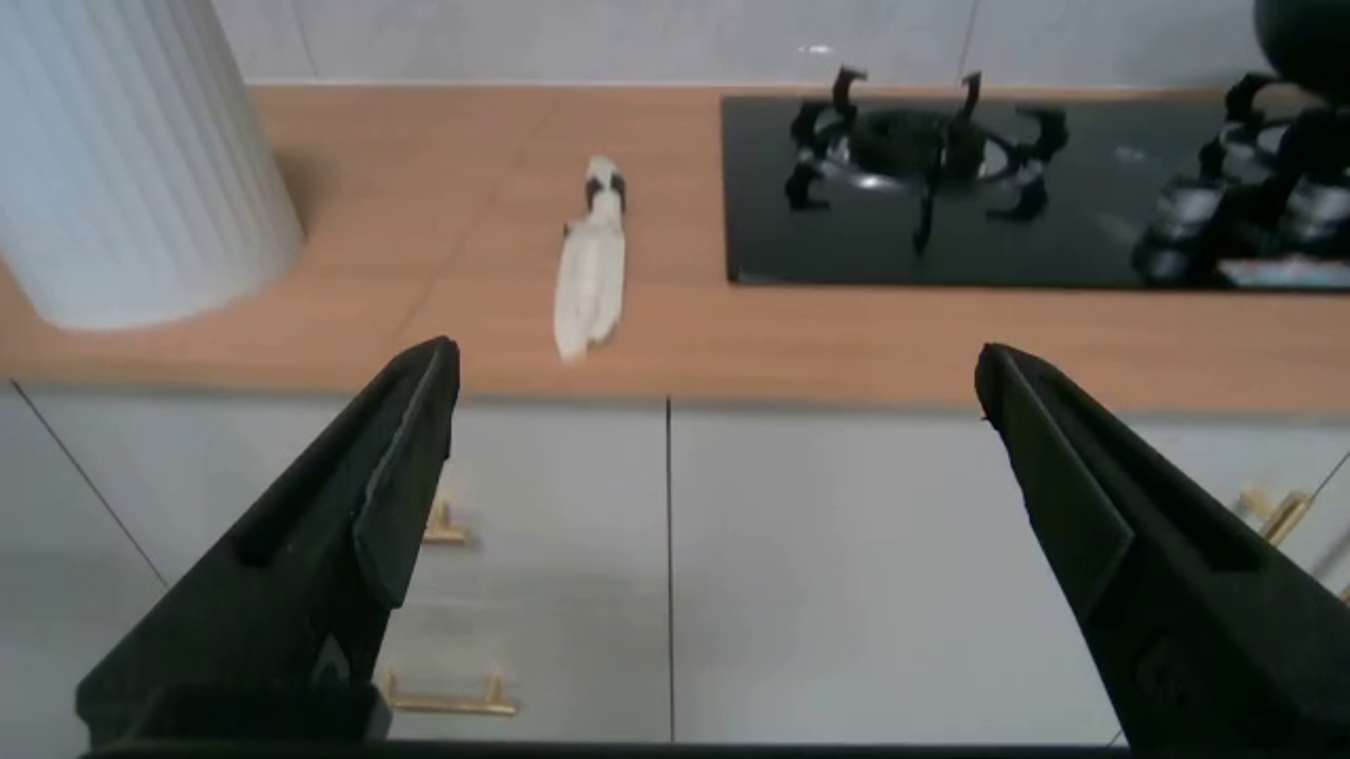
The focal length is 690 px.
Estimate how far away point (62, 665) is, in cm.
72.1
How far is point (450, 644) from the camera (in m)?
0.63
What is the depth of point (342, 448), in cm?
9.2
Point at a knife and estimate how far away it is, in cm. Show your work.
Location: (591, 266)
Edge pixels: (560, 257), (626, 261)
Span in pixels = √((626 - 560)² + (261 - 257)²) = 66 px
Real span ≈ 4.3 cm
Depth = focal length · real span / span in pixels = 690 · 4.3 / 66 = 45.0 cm
